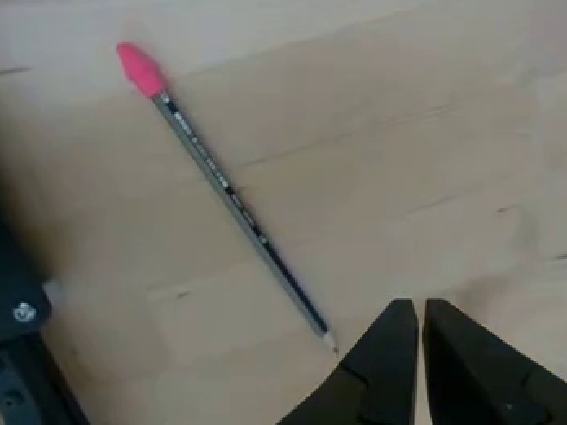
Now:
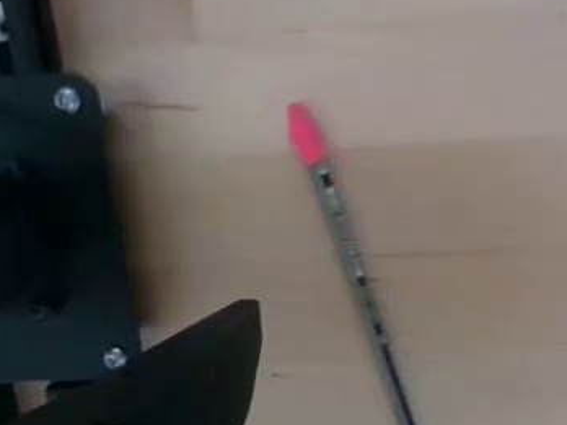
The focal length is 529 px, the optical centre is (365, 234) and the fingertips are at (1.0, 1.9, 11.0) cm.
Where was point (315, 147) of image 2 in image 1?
[154, 80]
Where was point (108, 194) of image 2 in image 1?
out of view
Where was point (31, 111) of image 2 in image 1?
out of view
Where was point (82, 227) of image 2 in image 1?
out of view
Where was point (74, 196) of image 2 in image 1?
out of view
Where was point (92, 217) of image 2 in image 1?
out of view
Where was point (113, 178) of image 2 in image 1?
out of view
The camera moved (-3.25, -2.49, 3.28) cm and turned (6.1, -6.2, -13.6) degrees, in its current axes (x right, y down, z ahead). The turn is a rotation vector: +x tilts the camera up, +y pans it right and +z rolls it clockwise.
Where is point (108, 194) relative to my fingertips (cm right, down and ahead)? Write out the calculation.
Match in image 1: out of view, so can't triangulate
Depth by eye ≈ 20.5 cm
Right of the camera = (x - centre x) · depth / focal length = (108 - 365) · 20.5 / 529 = -10.0 cm
Down from the camera = (y - centre y) · depth / focal length = (194 - 234) · 20.5 / 529 = -1.6 cm
From the fingertips = (right, down, depth) - fingertips = (-10.0, -1.6, 20.5) - (1.0, 1.9, 11.0) = (-11.0, -3.5, 9.5) cm
Is that point where the fingertips would close? no
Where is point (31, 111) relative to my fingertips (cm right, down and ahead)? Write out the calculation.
Match in image 1: out of view, so can't triangulate
Depth by eye ≈ 19.7 cm
Right of the camera ≈ -12.6 cm
Down from the camera ≈ -4.7 cm
From the fingertips = (right, down, depth) - fingertips = (-12.6, -4.7, 19.7) - (1.0, 1.9, 11.0) = (-13.6, -6.6, 8.7) cm
Is that point where the fingertips would close? no
